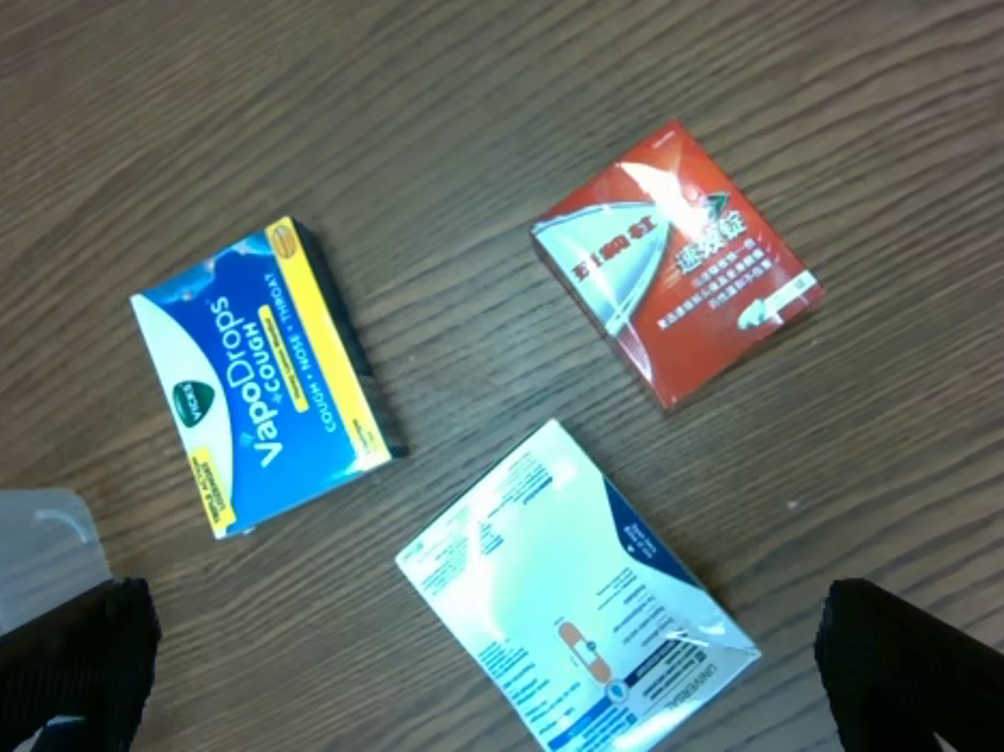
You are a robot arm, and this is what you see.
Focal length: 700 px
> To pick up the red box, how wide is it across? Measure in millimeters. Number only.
71
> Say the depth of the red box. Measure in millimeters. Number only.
259
